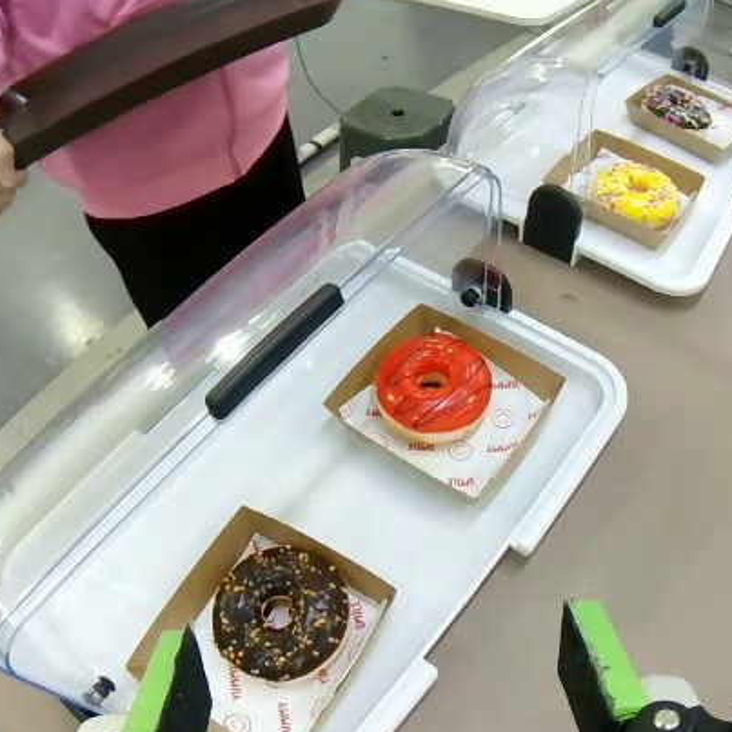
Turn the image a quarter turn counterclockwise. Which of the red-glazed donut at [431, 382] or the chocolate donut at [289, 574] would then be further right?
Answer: The chocolate donut
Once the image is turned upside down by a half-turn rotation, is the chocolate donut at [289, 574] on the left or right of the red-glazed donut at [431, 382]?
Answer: Right
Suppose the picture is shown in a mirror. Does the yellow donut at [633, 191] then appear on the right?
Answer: No
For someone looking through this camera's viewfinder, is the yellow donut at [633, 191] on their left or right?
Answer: Right
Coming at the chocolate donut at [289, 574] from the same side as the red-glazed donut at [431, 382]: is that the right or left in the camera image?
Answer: Right
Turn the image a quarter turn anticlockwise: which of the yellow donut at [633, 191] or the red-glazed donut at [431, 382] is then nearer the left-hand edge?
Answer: The yellow donut
